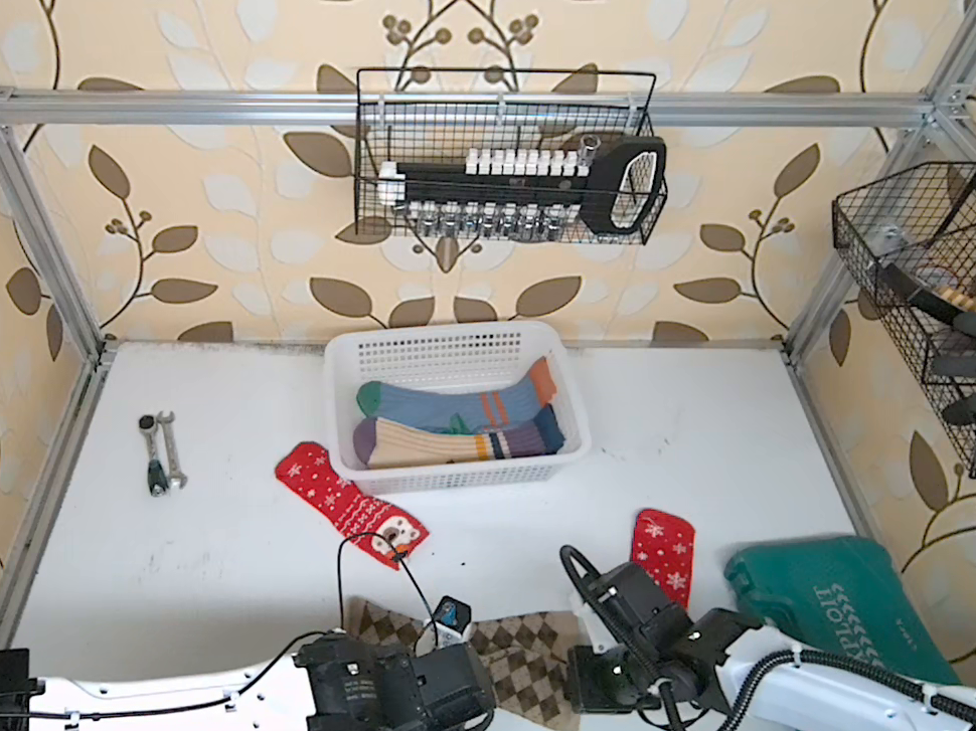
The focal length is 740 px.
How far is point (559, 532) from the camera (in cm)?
101.2
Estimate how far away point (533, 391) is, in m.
1.104
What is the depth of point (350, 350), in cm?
111.4
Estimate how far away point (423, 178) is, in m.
0.852
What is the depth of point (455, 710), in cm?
57.4
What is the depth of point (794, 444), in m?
1.113
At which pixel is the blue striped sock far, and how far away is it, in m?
(535, 387), 1.101 m
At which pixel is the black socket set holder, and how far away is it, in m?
(620, 181), 0.852 m
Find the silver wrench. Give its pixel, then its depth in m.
(165, 420), 1.131 m
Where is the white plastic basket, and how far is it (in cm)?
(409, 407), 112.5 cm
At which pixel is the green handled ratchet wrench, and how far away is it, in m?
(159, 482), 1.046 m
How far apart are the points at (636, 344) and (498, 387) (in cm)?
29.4
